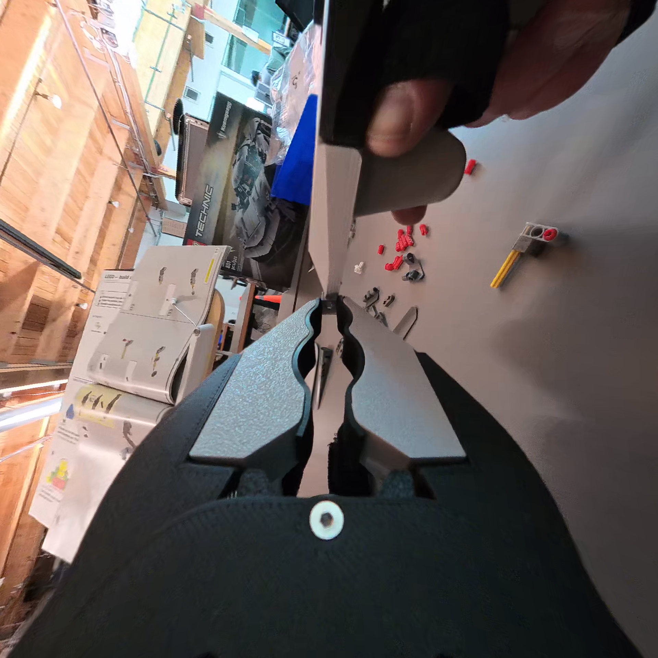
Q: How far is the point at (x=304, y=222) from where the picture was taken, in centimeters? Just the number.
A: 71.5
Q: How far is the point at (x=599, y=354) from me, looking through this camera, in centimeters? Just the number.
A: 12.2
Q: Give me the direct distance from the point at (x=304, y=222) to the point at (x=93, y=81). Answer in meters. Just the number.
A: 5.702
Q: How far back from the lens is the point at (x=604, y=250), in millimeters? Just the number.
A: 128
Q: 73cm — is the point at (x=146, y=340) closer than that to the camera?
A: yes
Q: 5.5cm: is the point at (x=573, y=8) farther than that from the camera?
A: yes
